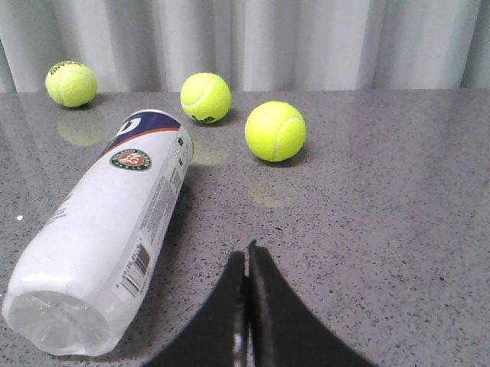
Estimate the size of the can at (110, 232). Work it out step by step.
True size ≈ 20.6 cm
Edge pixels: (38, 347), (180, 124)
Size in the image = √((180 - 38)² + (347 - 124)²) = 264 px
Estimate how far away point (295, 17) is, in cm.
60.2
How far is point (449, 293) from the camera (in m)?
0.269
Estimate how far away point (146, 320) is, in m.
0.249
